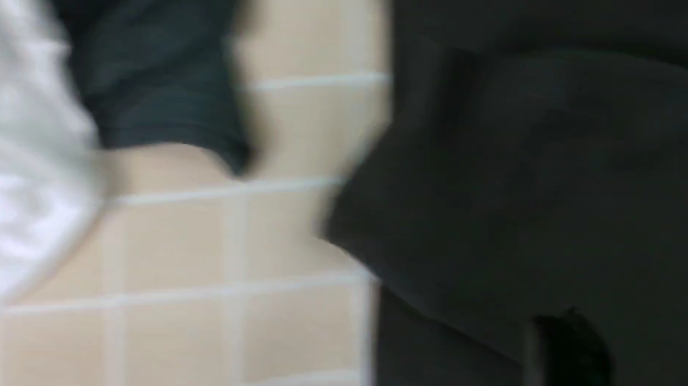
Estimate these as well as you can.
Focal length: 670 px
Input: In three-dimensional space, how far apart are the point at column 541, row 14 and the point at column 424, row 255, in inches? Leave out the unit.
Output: 3.8
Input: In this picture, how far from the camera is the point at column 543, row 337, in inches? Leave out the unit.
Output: 4.1
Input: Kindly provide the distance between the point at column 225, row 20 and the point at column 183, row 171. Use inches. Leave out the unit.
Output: 2.3
